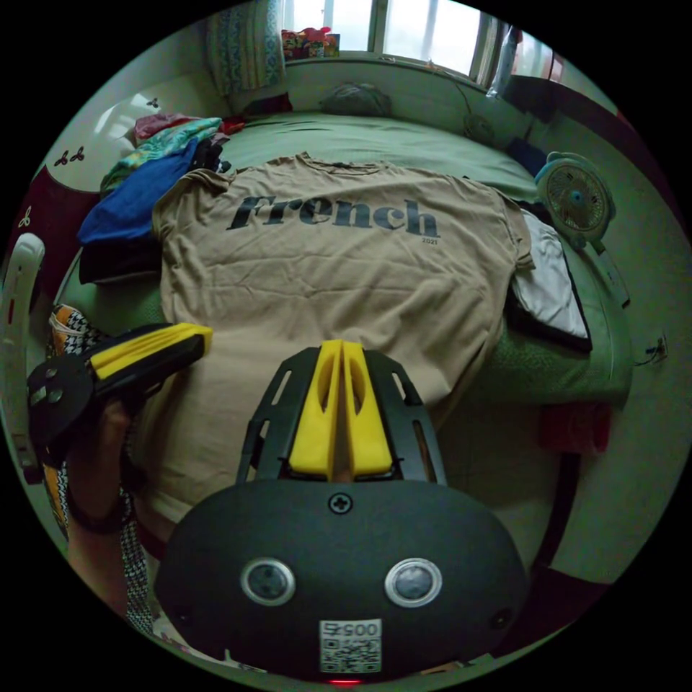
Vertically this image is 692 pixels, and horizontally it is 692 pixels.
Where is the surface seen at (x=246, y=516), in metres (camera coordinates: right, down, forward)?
(-0.027, 0.045, 0.039)

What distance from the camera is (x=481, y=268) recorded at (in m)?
0.264

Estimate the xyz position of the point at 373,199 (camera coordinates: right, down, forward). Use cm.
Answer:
(4.8, -28.5, 31.6)

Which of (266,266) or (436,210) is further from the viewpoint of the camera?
(436,210)

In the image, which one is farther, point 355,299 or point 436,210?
point 436,210

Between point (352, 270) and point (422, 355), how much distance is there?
0.471 ft

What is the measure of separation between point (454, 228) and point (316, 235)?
0.245 metres

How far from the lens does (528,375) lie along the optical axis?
0.247 metres

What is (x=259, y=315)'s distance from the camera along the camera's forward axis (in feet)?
0.812

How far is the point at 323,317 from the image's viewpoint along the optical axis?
0.241m

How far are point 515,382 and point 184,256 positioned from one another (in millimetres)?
603

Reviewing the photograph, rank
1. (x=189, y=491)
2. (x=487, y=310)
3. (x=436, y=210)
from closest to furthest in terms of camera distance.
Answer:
(x=189, y=491), (x=487, y=310), (x=436, y=210)

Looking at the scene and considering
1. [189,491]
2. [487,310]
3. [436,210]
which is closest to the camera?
[189,491]

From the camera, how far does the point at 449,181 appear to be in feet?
1.043

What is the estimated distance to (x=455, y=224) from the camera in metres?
0.298

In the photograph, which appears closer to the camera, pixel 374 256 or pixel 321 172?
pixel 374 256

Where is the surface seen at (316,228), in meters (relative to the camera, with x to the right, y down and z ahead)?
(-0.053, -0.200, 0.294)

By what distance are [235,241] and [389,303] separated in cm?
27.9

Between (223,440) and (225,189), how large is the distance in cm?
49.1

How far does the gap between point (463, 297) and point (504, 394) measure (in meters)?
0.173

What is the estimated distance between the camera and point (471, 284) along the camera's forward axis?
25.8cm

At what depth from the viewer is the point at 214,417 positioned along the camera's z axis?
18.4cm

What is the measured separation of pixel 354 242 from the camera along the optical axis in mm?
281
